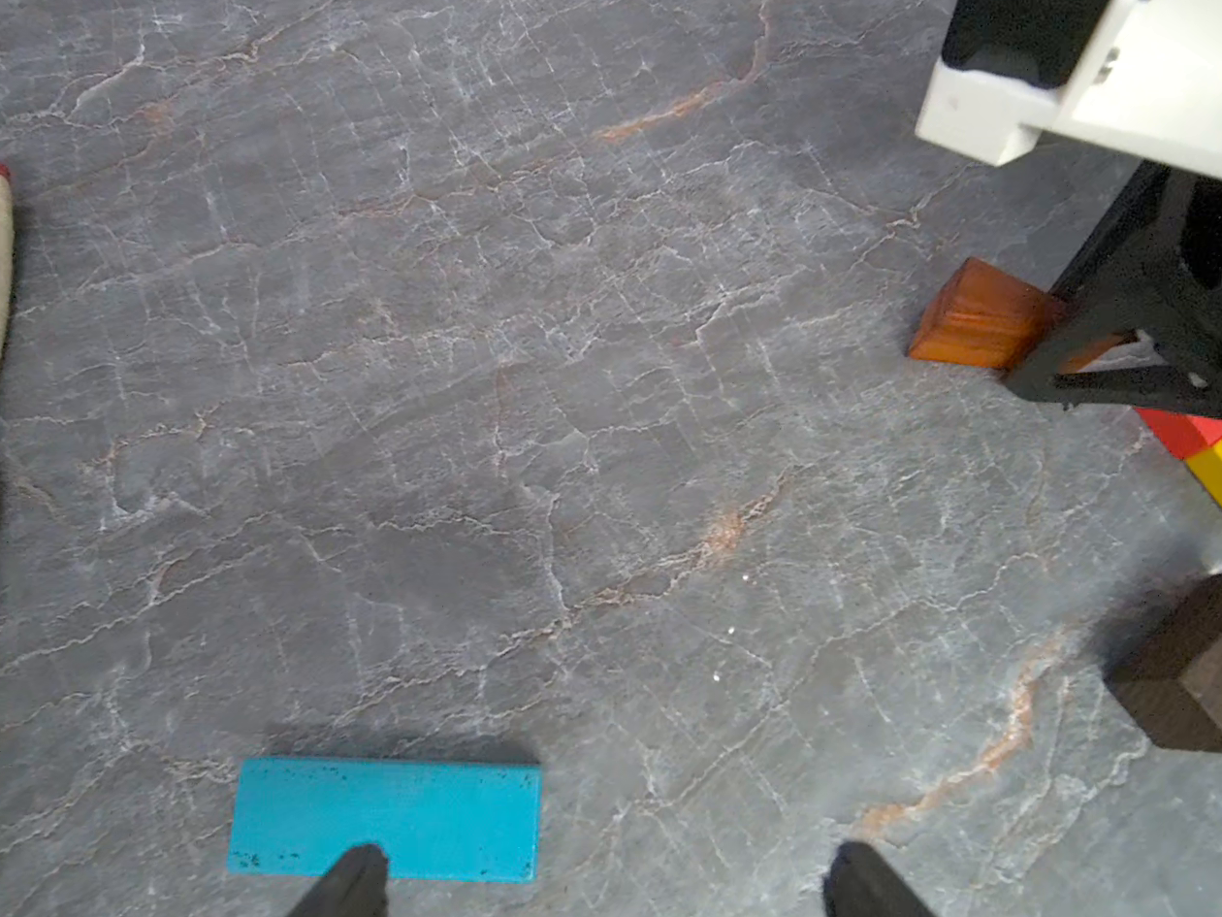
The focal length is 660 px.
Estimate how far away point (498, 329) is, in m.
0.253
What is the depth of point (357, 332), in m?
0.251
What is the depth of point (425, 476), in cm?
23.7
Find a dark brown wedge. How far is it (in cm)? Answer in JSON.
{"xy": [1198, 658], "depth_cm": 20.0}
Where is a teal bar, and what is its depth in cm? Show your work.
Location: (387, 814)
Edge pixels: (233, 812), (541, 823)
Size in the image = sqrt((541 - 233)**2 + (823 - 812)**2) = 308 px
Actual size ~ 9.1 cm
Distance from the camera = focal length * actual size / size in the image = 660 * 9.1 / 308 = 19.5 cm
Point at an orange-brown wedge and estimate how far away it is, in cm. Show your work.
Location: (977, 315)
Edge pixels: (932, 302), (1030, 350)
Size in the image = sqrt((1030 - 932)**2 + (350 - 302)**2) = 109 px
Actual size ~ 3.8 cm
Distance from the camera = focal length * actual size / size in the image = 660 * 3.8 / 109 = 23.0 cm
